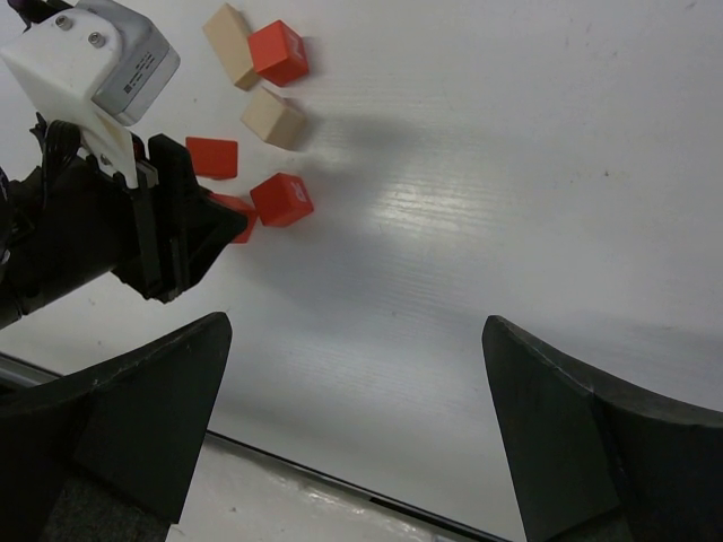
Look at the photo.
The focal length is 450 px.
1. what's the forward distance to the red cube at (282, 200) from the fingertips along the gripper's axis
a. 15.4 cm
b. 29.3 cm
a
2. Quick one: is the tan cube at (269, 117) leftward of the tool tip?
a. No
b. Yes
b
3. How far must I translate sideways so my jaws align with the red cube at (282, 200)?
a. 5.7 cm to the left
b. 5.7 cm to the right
a
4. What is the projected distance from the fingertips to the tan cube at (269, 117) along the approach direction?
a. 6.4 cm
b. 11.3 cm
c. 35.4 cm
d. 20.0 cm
d
